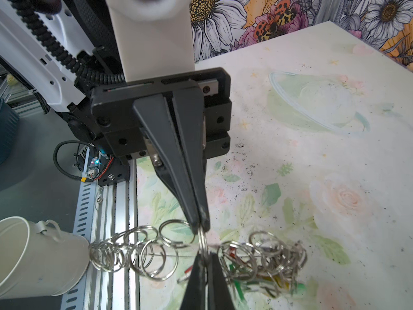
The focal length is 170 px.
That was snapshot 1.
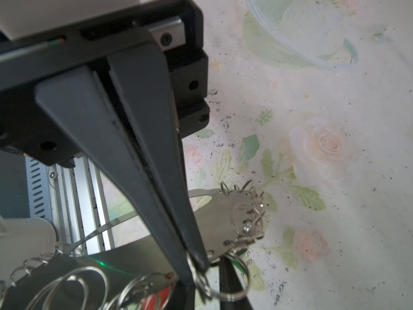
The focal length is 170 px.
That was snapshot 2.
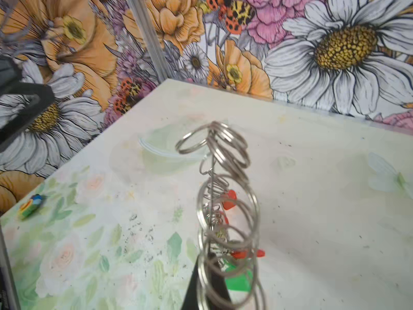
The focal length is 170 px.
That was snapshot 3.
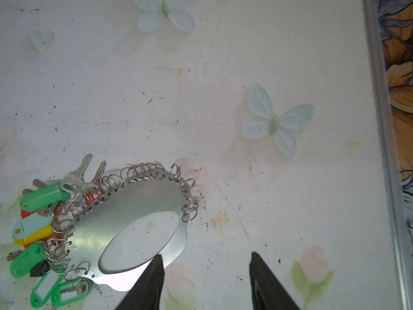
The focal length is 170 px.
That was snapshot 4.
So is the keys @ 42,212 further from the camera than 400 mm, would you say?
Nope.
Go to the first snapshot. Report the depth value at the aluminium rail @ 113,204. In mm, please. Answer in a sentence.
In camera coordinates, the aluminium rail @ 113,204 has a depth of 367 mm.
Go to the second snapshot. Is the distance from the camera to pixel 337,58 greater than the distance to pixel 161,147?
Yep.
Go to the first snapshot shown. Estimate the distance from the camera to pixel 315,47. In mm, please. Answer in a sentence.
Relative to the camera, pixel 315,47 sits at a depth of 551 mm.
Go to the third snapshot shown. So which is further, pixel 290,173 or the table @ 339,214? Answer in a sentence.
Of pixel 290,173 and the table @ 339,214, the one with the larger depth is pixel 290,173.
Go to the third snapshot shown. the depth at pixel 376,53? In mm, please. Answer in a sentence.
Relative to the camera, pixel 376,53 sits at a depth of 344 mm.
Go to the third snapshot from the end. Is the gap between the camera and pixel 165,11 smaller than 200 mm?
Yep.
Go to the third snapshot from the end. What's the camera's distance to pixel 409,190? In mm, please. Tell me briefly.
The scene depth at pixel 409,190 is 254 mm.
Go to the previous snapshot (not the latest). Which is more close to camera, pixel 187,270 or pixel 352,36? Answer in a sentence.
Comparing how far pixel 187,270 and pixel 352,36 are from the camera, the nearer is pixel 187,270.
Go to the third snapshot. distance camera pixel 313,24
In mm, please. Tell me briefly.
The camera is separated from pixel 313,24 by 376 mm.
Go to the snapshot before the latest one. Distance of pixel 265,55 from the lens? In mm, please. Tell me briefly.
In camera coordinates, pixel 265,55 has a depth of 483 mm.
